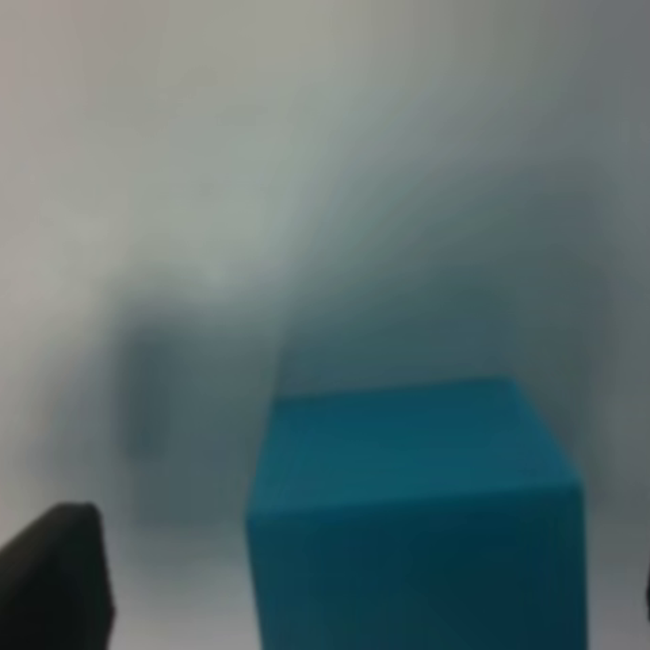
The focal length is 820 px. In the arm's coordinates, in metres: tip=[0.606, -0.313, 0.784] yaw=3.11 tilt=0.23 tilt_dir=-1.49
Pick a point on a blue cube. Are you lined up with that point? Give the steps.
Blue cube: pixel (413, 515)
Spot straight below the gripper: (362, 531)
Offset right in the picture ≈ 0.006 m
Offset up in the picture ≈ 0.011 m
Picture right, in the arm's axes = (cos(yaw), sin(yaw)) = (cos(3.11), sin(3.11)) = (-1.000, 0.032)
Picture up, in the arm's axes = (-sin(yaw), cos(yaw)) = (-0.032, -1.000)
Move = offset right × picture right + offset up × picture up = 0.006 × (-1.000, 0.032) + 0.011 × (-0.032, -1.000) = (-0.006, -0.011) m
New position = tip + move = (0.606, -0.313) + (-0.006, -0.011) = (0.600, -0.324) m
Distance to move = √((-0.006)² + (-0.011)²) = 0.013 m
Lined up (within 0.02 m)? 0.013 < 0.02, so yes
